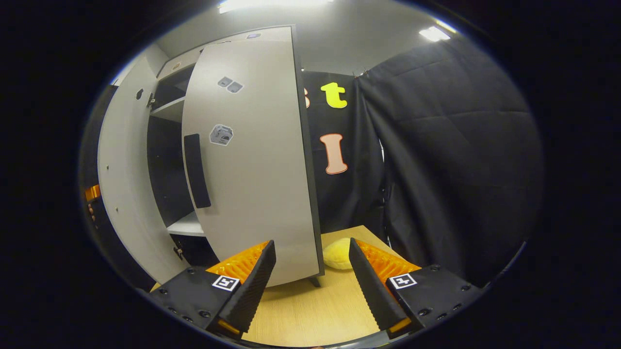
**Question:** Can you tell how far the surface at [342, 194] is from the camera?
a. 1.085 m
b. 2.339 m
**Answer:** a.

**Question:** How far back from the surface at [400, 179] is the surface at [356, 155] along the optical axis?
a. 0.374 m
b. 0.233 m
**Answer:** b.

**Question:** Out of the white shelf located at [187, 226] and the surface at [255, 283], which one is the farther away?
a. the white shelf located at [187, 226]
b. the surface at [255, 283]
**Answer:** a.

